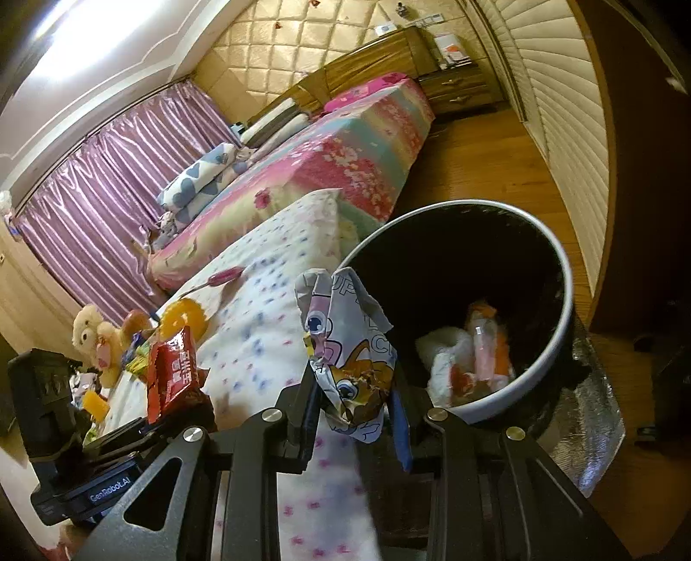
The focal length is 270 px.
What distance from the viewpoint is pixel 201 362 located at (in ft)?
0.845

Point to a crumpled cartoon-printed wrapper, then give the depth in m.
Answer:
(350, 345), 0.096 m

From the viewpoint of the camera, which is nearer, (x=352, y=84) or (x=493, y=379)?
(x=493, y=379)

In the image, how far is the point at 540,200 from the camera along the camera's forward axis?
75.4 centimetres

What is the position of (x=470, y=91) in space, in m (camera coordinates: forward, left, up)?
(1.409, -0.899, 1.541)

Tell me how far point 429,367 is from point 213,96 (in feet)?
12.631

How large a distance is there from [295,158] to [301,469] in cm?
84.6

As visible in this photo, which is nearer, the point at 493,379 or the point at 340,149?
the point at 493,379

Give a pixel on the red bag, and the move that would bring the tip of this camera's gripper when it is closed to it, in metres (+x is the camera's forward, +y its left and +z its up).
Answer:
[173, 371], offset (0.014, 0.117, -0.013)

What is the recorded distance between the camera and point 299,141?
1010mm

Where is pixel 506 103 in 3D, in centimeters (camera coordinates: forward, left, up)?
(142.8, -124.5, 153.7)

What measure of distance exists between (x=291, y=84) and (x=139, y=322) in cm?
284.3

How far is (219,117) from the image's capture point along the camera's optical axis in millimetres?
2544

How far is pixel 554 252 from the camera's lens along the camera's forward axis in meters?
0.141

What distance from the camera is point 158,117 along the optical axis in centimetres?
190.1

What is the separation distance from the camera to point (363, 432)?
3.97 inches

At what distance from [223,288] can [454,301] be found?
0.993 feet

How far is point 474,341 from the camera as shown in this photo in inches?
9.91

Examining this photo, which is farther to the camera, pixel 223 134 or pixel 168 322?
pixel 223 134
